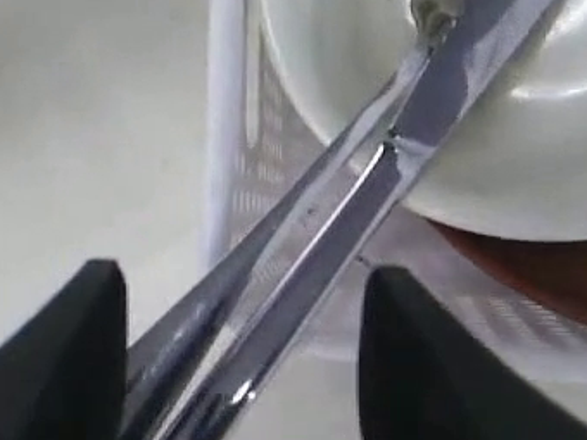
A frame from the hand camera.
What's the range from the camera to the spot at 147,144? 11.1 inches.
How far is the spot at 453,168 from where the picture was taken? 8.2 inches.
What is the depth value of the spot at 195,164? 11.0 inches.
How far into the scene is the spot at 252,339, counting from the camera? 7.3 inches.
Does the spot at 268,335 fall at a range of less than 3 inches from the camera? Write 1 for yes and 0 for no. 0
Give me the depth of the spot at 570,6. 8.8 inches.
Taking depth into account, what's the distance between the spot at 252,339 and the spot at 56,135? 5.3 inches.
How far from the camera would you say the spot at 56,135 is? 11.3 inches.
